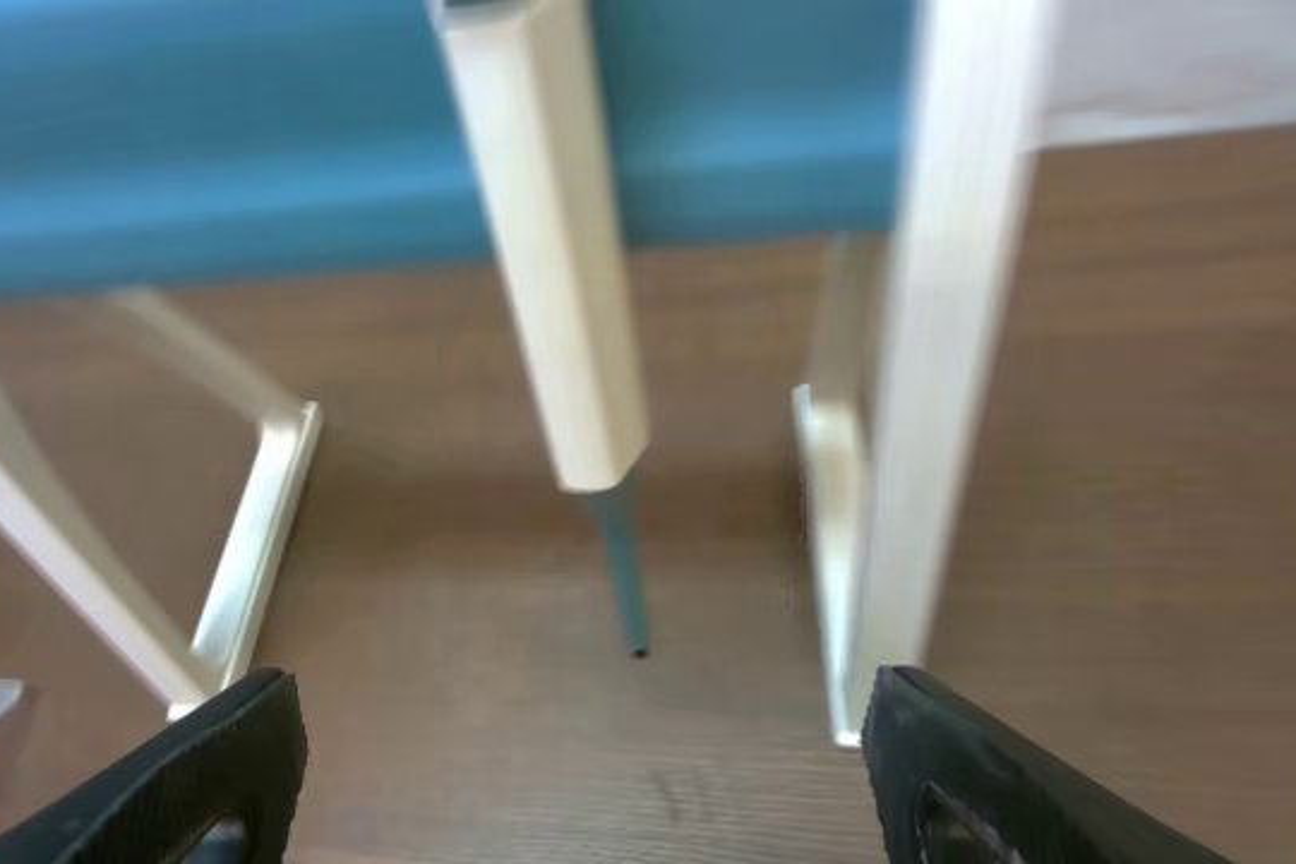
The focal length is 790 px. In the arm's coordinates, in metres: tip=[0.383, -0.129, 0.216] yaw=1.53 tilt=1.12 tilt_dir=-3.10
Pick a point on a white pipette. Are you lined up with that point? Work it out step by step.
White pipette: at (553, 241)
Going straight down, the gripper lands: below the image
Gap right in the image ≈ -0.010 m
Gap up in the image ≈ 0.088 m
Image right, in the arm's axes = (cos(yaw), sin(yaw)) = (cos(1.53), sin(1.53)) = (0.041, 0.999)
Image up, in the arm's axes = (-sin(yaw), cos(yaw)) = (-0.999, 0.041)
Move = gap right * image right + gap up * image up = -0.010 * (0.041, 0.999) + 0.088 * (-0.999, 0.041) = (-0.088, -0.006) m
New position = tip + move = (0.383, -0.129) + (-0.088, -0.006) = (0.295, -0.135) m
Distance to move = sqrt((-0.088)^2 + (-0.006)^2) = 0.088 m
Lined up (within 0.02 m)? 0.088 >= 0.02, so no
